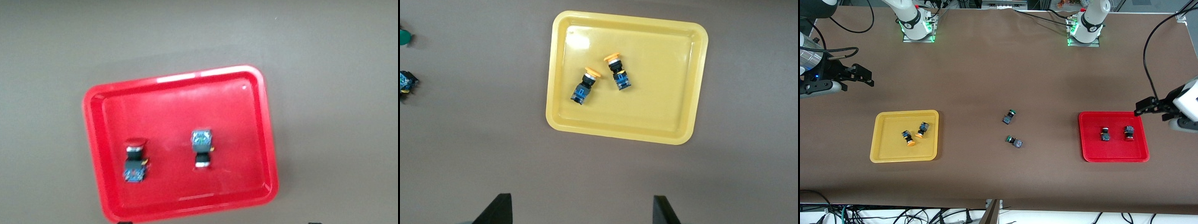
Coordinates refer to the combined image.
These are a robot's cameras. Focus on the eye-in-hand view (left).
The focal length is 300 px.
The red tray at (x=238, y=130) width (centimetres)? 33.3 centimetres
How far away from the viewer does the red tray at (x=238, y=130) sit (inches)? 22.4 inches
